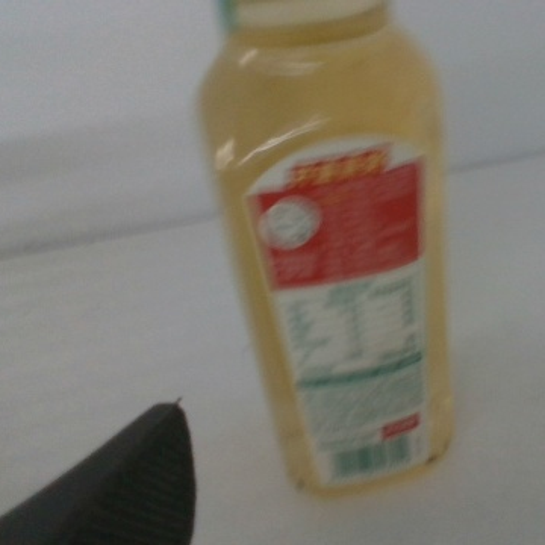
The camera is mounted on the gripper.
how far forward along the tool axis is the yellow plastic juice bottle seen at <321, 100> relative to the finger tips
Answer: 63 mm
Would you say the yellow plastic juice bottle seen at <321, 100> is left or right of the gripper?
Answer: left
